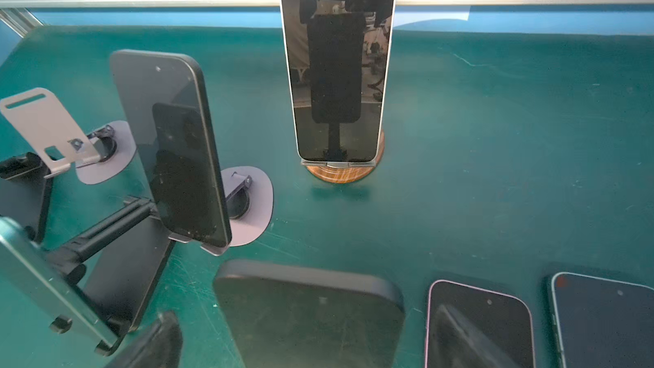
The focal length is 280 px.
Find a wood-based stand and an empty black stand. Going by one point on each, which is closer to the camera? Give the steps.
Wood-based stand: pixel (347, 175), depth ≈ 28.0 cm
Empty black stand: pixel (311, 348), depth ≈ 12.0 cm
Depths: 12.0 < 28.0
Closer: empty black stand
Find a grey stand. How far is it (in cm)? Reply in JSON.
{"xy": [246, 207], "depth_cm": 28.7}
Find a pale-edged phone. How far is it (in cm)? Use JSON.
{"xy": [620, 344], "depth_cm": 19.5}
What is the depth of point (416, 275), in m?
0.237
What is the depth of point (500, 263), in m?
0.231
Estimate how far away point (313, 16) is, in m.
0.175
